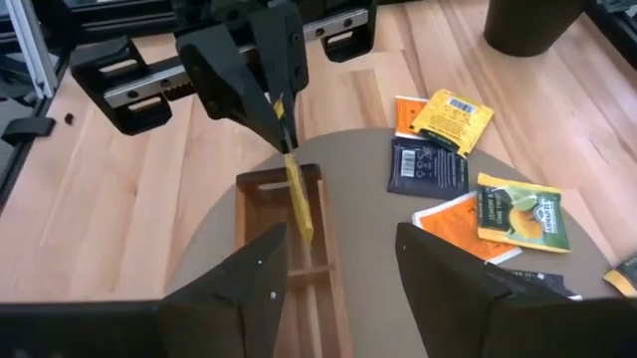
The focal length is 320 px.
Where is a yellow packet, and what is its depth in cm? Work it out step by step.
Position in the image: (452, 119)
Opposite edges: (425, 107), (480, 134)
Size in pixels = sqrt((480 - 425)**2 + (134 - 107)**2) = 61 px
True size ~ 6.4 cm
Depth = focal length * true size / size in pixels = 320 * 6.4 / 61 = 33.6 cm
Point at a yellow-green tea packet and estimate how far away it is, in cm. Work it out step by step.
Position in the image: (521, 220)
Opposite edges: (477, 205), (562, 221)
Size in pixels = sqrt((562 - 477)**2 + (221 - 205)**2) = 86 px
True size ~ 7.2 cm
Depth = focal length * true size / size in pixels = 320 * 7.2 / 86 = 26.8 cm
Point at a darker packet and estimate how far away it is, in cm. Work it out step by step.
Position in the image: (430, 172)
Opposite edges: (391, 164), (466, 173)
Size in pixels = sqrt((466 - 391)**2 + (173 - 164)**2) = 76 px
True size ~ 7.3 cm
Depth = focal length * true size / size in pixels = 320 * 7.3 / 76 = 30.7 cm
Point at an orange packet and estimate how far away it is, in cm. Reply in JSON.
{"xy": [410, 104], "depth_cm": 36.4}
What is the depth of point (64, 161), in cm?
37.2
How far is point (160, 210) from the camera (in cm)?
32.8
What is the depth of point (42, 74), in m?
0.427
